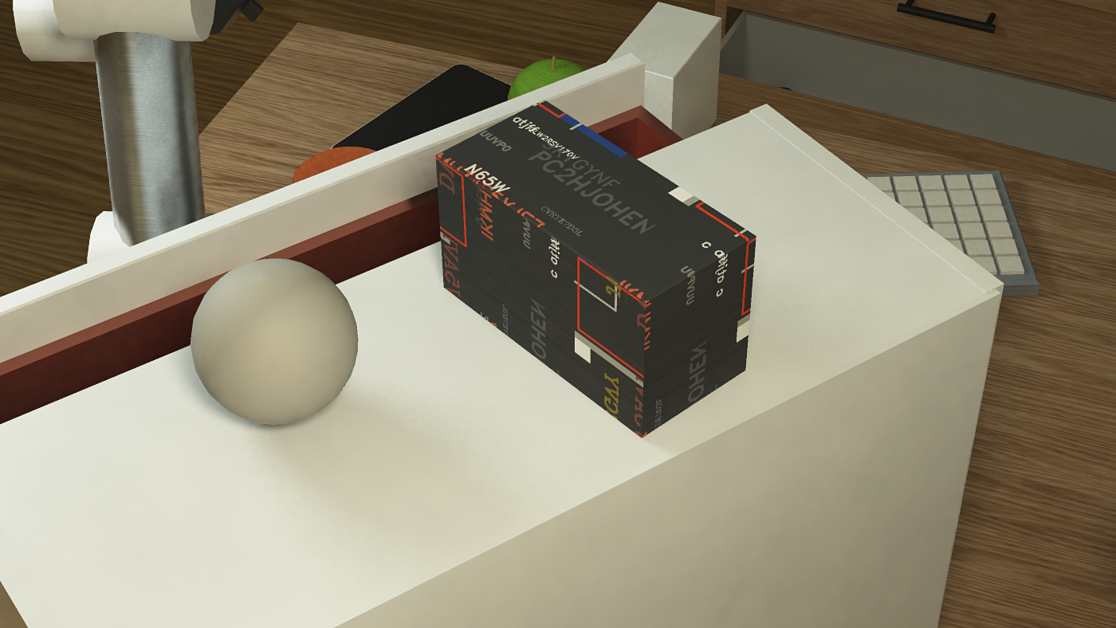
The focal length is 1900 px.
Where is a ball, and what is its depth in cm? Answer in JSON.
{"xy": [274, 341], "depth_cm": 73.3}
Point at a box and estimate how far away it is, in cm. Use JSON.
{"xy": [595, 264], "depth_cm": 73.8}
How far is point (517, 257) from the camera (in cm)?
78.0
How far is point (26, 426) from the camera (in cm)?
77.8
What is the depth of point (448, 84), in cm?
151.0
